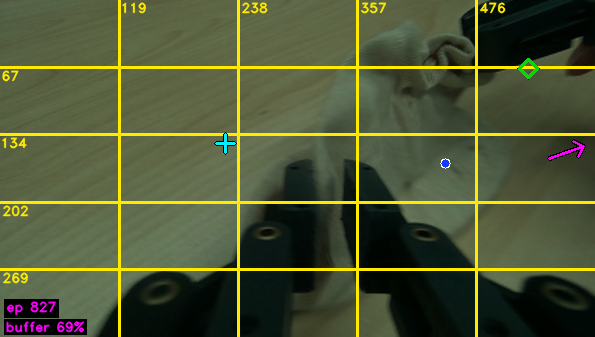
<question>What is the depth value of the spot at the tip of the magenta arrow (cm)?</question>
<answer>21.5</answer>
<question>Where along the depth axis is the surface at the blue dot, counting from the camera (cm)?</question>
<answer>18.6</answer>
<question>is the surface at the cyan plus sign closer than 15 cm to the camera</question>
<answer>no</answer>
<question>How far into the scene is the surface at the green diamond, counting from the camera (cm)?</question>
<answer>26.8</answer>
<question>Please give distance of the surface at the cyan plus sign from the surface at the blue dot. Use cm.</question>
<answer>13.5</answer>
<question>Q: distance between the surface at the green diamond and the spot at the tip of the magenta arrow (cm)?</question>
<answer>9.1</answer>
